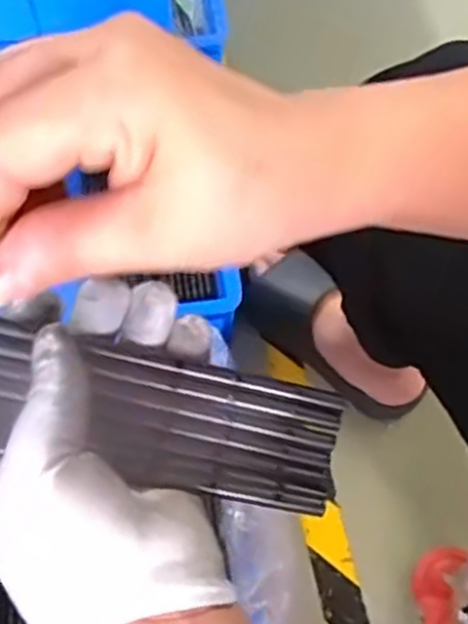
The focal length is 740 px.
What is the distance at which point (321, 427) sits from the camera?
0.996 feet

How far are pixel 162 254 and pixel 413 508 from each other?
0.63 meters

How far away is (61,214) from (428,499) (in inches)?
25.94

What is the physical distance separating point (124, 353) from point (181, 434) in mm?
39

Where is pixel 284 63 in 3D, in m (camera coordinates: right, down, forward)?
(0.080, -0.399, 1.212)

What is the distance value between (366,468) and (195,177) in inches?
24.51

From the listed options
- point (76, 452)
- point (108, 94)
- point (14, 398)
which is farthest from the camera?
point (14, 398)

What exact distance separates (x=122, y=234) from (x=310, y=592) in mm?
596

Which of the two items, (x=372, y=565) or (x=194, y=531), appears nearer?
(x=194, y=531)

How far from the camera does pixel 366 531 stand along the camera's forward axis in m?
0.75

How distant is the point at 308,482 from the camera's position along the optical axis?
0.30 meters

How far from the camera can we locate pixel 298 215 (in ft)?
0.77

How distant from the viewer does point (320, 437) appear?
30.3 cm

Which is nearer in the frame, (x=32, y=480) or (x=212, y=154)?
(x=212, y=154)

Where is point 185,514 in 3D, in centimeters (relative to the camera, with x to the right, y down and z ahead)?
(-1.7, 7.2, 25.9)

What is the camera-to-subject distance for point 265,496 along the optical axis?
0.28 m

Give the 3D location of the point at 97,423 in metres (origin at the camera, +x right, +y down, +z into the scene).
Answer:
(-0.052, 0.043, 0.281)

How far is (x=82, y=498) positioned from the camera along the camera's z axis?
0.23 metres

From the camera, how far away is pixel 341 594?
2.376 ft

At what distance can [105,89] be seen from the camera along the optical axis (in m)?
0.20

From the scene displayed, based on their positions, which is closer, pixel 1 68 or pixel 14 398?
pixel 1 68

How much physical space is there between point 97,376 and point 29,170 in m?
0.10

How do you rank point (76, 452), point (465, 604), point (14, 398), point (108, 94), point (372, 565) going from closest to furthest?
point (108, 94)
point (76, 452)
point (14, 398)
point (465, 604)
point (372, 565)
